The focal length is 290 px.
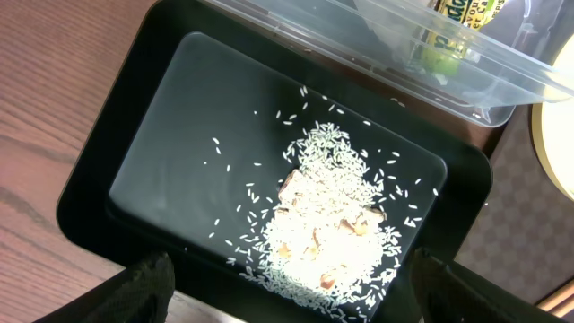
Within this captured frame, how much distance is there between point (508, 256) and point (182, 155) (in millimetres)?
293

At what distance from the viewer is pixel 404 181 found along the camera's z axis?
24.4 cm

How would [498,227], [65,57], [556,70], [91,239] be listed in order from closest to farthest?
[556,70], [91,239], [65,57], [498,227]

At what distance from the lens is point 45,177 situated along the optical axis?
0.234 meters

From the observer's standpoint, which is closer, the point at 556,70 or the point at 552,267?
the point at 556,70

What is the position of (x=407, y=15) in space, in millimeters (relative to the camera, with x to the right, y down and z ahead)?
(57, -71, 140)

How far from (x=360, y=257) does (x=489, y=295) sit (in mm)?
191

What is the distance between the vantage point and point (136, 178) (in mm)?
235

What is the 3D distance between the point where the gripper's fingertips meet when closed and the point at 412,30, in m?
0.139

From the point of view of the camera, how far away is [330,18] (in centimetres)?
20.9

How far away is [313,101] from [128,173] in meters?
0.160

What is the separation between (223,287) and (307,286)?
0.069 m

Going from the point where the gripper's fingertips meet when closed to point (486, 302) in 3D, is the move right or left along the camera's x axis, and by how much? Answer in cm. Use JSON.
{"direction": "right", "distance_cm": 4.3}

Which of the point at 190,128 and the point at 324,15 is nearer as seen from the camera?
the point at 324,15

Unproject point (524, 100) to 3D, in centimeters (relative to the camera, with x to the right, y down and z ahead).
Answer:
(15.3, -4.0, 18.7)

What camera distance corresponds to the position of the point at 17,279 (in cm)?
23.8

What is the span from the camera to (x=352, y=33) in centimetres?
21.5

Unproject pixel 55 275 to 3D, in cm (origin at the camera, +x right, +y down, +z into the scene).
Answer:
(-19.4, 9.4, 23.9)

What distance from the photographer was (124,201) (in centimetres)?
23.6

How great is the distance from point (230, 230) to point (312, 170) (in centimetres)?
8.4

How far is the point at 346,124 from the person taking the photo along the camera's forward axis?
23.9 cm

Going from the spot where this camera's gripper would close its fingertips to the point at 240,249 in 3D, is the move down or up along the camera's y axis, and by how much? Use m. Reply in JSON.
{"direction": "down", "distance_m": 0.039}

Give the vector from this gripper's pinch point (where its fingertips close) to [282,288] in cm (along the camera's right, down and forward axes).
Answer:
(-0.4, 7.3, 15.0)

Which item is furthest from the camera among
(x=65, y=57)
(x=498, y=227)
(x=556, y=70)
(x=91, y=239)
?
(x=498, y=227)

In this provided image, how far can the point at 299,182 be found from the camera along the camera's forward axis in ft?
0.779

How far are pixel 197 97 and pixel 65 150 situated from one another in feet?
0.381
